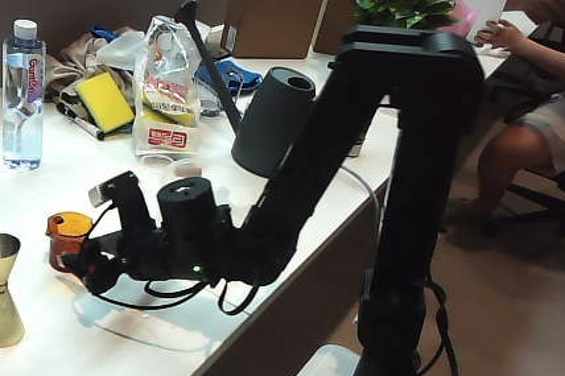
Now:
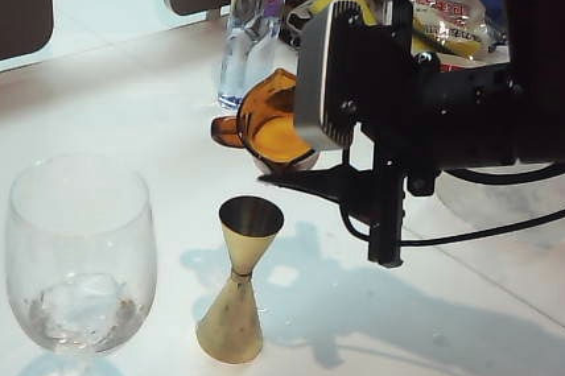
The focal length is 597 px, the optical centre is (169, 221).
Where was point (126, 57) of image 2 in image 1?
out of view
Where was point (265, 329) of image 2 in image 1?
[27, 323]
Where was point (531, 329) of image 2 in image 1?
[203, 304]
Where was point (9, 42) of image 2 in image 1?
out of view
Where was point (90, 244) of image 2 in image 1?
out of view
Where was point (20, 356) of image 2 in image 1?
out of view
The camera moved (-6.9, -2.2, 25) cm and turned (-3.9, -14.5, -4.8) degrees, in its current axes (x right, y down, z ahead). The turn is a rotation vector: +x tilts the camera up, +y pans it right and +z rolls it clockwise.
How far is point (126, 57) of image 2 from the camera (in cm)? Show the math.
Same point in image 1: out of view, so can't triangulate
Depth by eye ≈ 85.1 cm
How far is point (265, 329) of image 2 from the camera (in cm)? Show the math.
Same point in image 1: (27, 323)
Lens distortion: small
Without the rotation = (27, 323) rotated by (3.9, 14.5, 4.8) degrees = (175, 274)
Parallax in x = 175 − 265 = -90 px
Pixels from centre = 175 − 169 = 6 px
Depth = (focal length × move right − pixels from centre × move ahead) / parallax = (597 × (-6.9) − 6 × 25) / (-90) = (-4119.3 − 150) / (-90) = -4269.3 / (-90) = 47.4 cm
